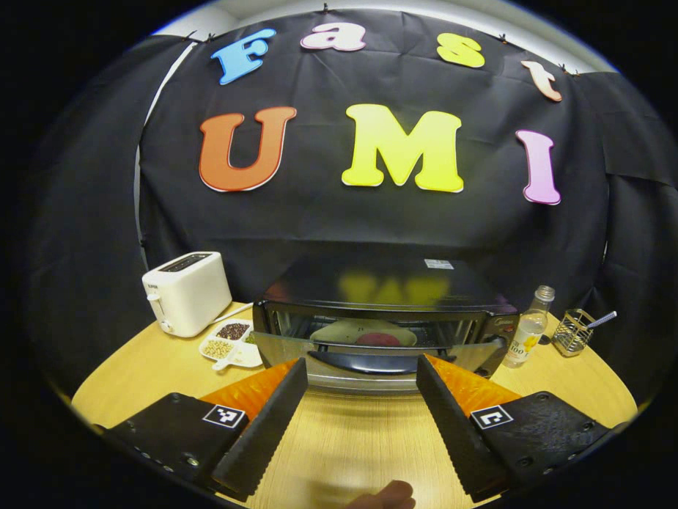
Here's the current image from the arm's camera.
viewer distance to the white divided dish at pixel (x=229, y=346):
39 centimeters
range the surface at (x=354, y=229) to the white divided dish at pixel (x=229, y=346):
43 centimeters
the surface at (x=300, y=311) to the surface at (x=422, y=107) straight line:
68 centimeters
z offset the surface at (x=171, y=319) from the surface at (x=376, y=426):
14 centimeters
